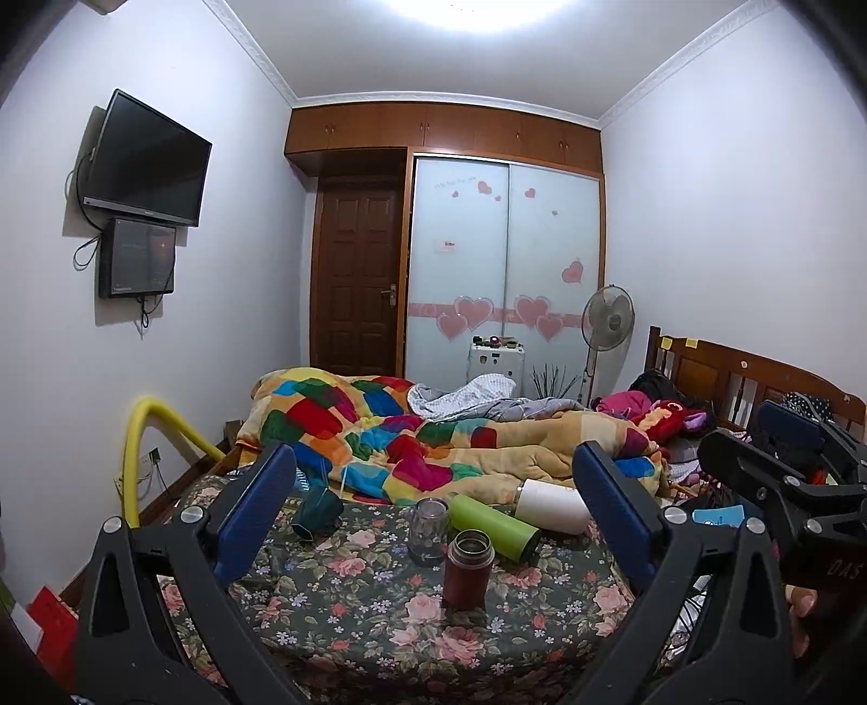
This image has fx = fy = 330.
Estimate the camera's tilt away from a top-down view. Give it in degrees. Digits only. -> 77
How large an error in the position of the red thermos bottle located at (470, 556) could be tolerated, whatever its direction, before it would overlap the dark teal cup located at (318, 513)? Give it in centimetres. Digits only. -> 23.2
